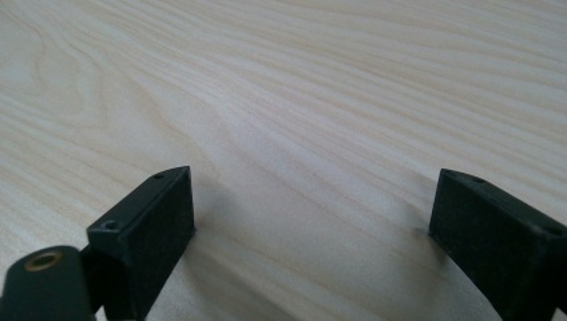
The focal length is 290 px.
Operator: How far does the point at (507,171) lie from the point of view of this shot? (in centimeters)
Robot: Roughly 11cm from the viewpoint.
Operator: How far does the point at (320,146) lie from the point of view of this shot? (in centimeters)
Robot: Roughly 12cm from the viewpoint.
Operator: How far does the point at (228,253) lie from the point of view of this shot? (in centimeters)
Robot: Roughly 10cm from the viewpoint.
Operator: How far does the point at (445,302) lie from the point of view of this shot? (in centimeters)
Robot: Roughly 9cm from the viewpoint.
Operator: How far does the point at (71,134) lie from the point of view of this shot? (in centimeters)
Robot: Roughly 12cm from the viewpoint.
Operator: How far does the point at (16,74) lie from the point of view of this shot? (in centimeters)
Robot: Roughly 14cm from the viewpoint.
